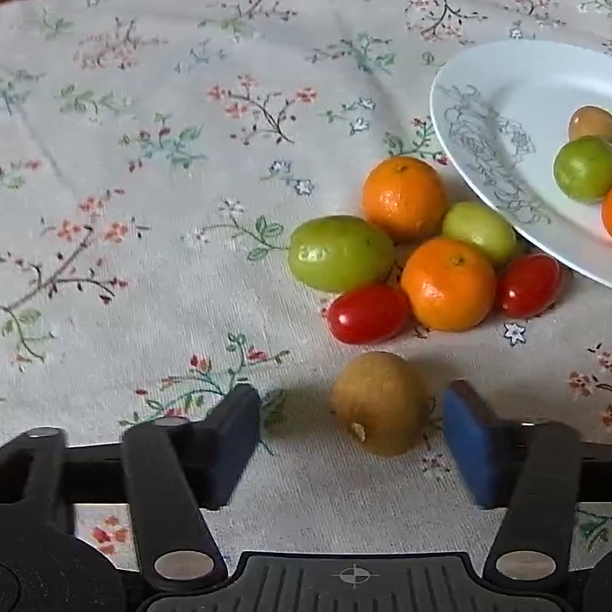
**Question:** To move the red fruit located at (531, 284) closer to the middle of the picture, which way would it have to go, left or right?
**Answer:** Left.

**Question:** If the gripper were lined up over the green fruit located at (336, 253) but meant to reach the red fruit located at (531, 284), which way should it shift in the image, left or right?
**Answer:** Right.

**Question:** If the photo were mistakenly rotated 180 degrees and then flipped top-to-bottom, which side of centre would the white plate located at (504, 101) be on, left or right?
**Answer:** Left.

